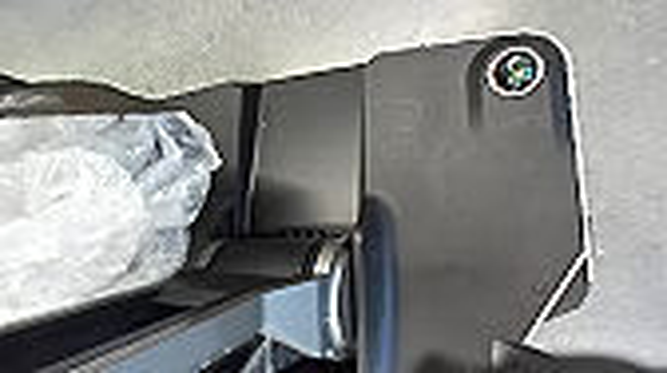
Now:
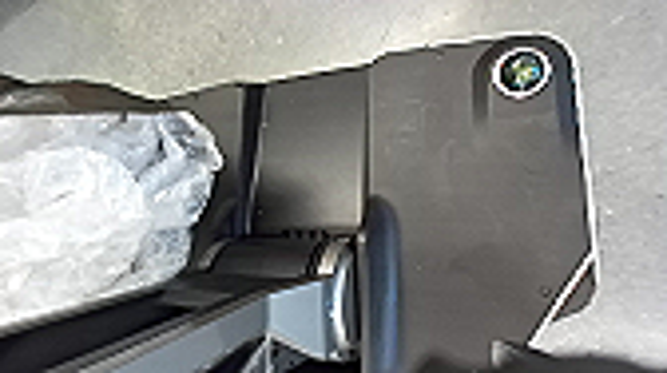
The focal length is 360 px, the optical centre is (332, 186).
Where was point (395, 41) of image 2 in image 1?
[422, 42]
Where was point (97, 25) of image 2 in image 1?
out of view
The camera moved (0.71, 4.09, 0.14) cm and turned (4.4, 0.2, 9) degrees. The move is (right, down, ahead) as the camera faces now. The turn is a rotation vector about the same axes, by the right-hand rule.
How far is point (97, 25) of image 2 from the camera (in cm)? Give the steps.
In image 1: out of view, so can't triangulate
Estimated depth: about 101.8 cm
